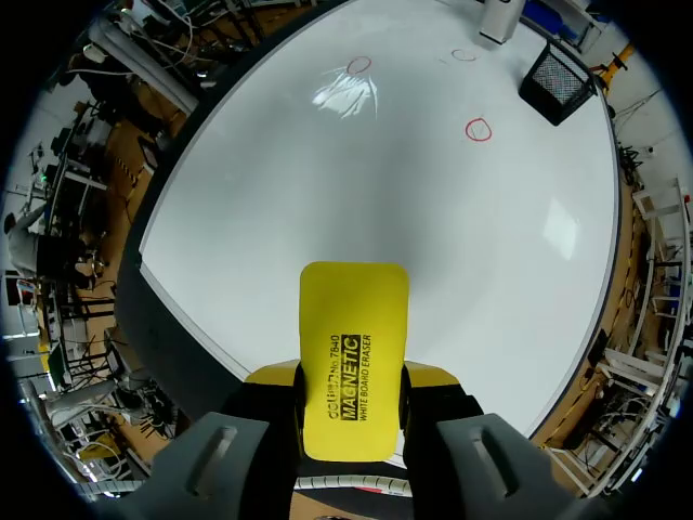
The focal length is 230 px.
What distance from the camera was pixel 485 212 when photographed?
0.595 ft

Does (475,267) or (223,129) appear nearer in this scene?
(475,267)

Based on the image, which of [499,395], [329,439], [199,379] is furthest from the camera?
[199,379]

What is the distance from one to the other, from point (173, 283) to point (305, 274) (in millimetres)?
231

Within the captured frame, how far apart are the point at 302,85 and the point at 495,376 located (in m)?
0.39

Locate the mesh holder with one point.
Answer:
(559,75)

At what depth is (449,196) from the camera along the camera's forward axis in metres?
0.19

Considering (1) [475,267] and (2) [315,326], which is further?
(1) [475,267]

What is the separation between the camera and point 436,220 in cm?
18.6

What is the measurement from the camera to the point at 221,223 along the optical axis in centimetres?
20.9

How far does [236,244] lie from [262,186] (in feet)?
0.20

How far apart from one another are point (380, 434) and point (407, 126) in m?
0.25

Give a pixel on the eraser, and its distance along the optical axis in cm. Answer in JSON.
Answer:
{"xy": [354, 363], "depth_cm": 8.9}

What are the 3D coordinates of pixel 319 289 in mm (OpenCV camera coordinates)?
(-13, 10, 93)

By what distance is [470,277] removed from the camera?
0.594 feet

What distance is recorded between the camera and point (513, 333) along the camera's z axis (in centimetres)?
17.3

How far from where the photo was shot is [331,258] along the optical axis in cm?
19.5

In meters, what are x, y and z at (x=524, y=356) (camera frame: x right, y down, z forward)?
(0.176, 0.094, 0.170)

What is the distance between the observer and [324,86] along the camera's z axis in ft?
0.67
